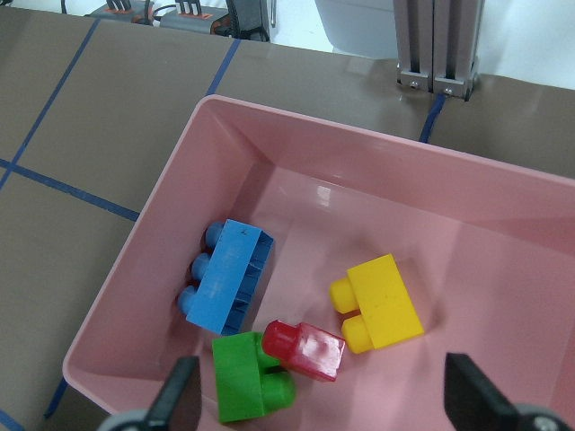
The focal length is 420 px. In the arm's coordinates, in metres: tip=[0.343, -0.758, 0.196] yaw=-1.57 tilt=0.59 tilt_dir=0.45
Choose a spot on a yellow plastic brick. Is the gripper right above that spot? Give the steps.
Yellow plastic brick: pixel (372, 287)
Where the gripper would land: (375, 381)
Error right in the picture ≈ 0.009 m
Error up in the picture ≈ 0.065 m
Picture right, in the arm's axes = (cos(yaw), sin(yaw)) = (cos(-1.57), sin(-1.57)) = (0.001, -1.000)
Picture up, in the arm's axes = (-sin(yaw), cos(yaw)) = (1.000, 0.001)
Move = error right × picture right + error up × picture up = 0.009 × (0.001, -1.000) + 0.065 × (1.000, 0.001) = (0.065, -0.009) m
Goal = tip + move = (0.343, -0.758) + (0.065, -0.009) = (0.408, -0.767) m
Length of the move = √(0.065² + (-0.009)²) = 0.066 m
Lined up (within 0.02 m)? 0.066 ≥ 0.02, so no
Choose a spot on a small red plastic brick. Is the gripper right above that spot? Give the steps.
Small red plastic brick: pixel (306, 349)
Where the gripper would land: (375, 381)
Error right in the picture ≈ -0.043 m
Error up in the picture ≈ 0.022 m
Picture right, in the arm's axes = (cos(yaw), sin(yaw)) = (cos(-1.57), sin(-1.57)) = (0.001, -1.000)
Picture up, in the arm's axes = (-sin(yaw), cos(yaw)) = (1.000, 0.001)
Move = error right × picture right + error up × picture up = -0.043 × (0.001, -1.000) + 0.022 × (1.000, 0.001) = (0.022, 0.043) m
Goal = tip + move = (0.343, -0.758) + (0.022, 0.043) = (0.365, -0.715) m
Length of the move = √(0.022² + 0.043²) = 0.048 m
Lined up (within 0.02 m)? 0.048 ≥ 0.02, so no
